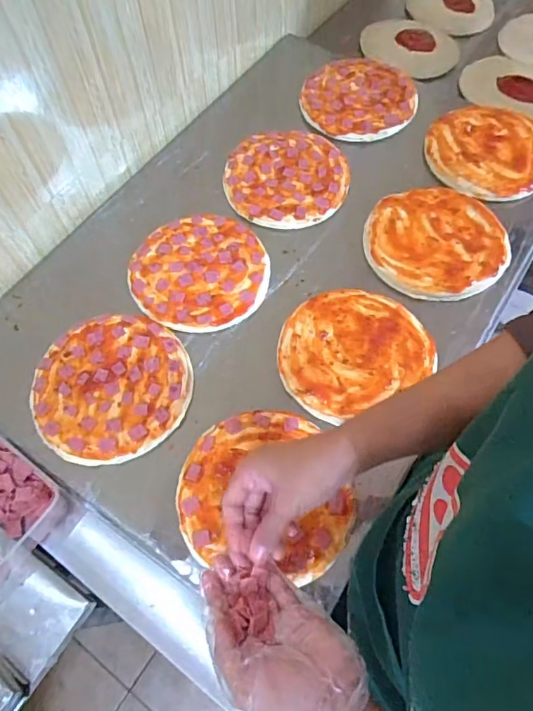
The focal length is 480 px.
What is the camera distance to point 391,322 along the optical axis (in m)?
0.65

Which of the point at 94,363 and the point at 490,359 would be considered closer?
the point at 490,359

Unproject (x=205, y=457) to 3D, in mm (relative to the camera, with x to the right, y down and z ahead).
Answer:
(-72, 121, 567)

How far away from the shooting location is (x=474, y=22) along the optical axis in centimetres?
108.7

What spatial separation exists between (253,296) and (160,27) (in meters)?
0.41

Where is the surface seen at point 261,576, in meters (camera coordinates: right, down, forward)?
(-0.005, 0.198, 0.427)

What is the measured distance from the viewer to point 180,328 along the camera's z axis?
25.86 inches

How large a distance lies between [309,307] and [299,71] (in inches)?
22.19

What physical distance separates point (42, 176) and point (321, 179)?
40.9 cm

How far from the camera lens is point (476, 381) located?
1.221 feet

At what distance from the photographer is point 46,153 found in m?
0.65

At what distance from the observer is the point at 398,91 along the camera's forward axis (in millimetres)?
836

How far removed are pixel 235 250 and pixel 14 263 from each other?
0.32 m

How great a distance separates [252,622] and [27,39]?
654mm

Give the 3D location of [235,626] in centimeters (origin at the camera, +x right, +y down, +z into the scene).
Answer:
(-2.7, 23.0, 40.7)

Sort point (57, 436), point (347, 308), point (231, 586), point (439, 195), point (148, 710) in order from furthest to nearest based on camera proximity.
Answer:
point (148, 710)
point (439, 195)
point (347, 308)
point (57, 436)
point (231, 586)

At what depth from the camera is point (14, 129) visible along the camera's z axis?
58.6 cm

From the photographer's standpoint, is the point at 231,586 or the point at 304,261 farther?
the point at 304,261

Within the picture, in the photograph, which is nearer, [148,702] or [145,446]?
[145,446]

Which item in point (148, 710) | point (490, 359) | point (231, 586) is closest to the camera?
point (490, 359)

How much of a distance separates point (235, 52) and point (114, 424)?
69.3cm

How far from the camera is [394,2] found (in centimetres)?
116.8

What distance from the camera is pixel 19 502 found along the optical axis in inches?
22.56
